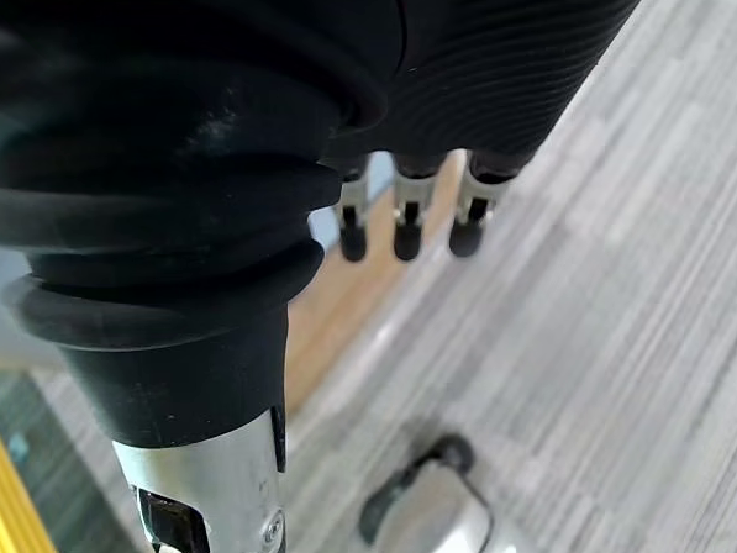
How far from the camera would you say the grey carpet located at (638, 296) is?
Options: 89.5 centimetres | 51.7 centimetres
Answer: 51.7 centimetres
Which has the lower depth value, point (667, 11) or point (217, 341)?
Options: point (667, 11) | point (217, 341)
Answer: point (217, 341)
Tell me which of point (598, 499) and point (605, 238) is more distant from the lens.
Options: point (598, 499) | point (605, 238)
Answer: point (605, 238)
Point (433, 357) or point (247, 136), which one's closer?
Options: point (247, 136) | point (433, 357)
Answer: point (247, 136)
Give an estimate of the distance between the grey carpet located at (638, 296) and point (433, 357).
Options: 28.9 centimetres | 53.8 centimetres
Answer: 28.9 centimetres
